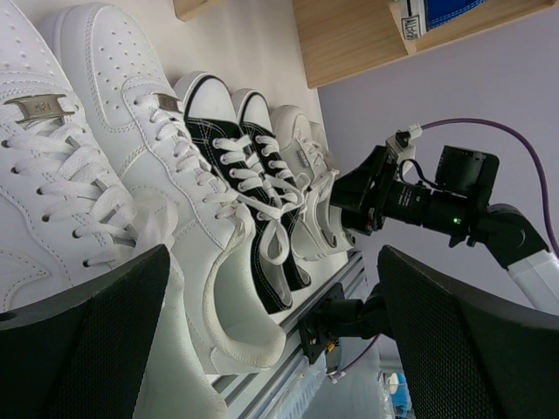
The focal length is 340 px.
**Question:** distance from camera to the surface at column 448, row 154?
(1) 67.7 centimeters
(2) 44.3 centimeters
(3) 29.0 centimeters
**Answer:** 2

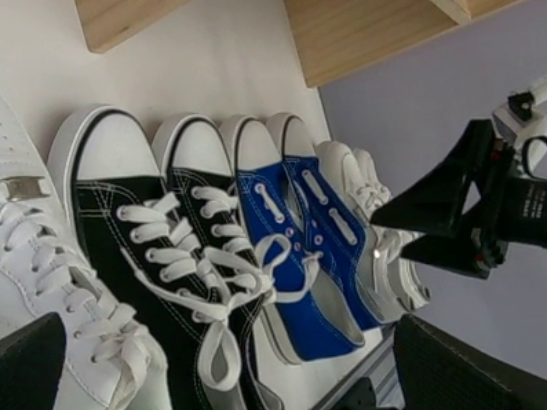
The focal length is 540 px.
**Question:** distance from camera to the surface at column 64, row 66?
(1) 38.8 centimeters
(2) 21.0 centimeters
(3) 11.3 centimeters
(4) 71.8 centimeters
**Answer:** 1

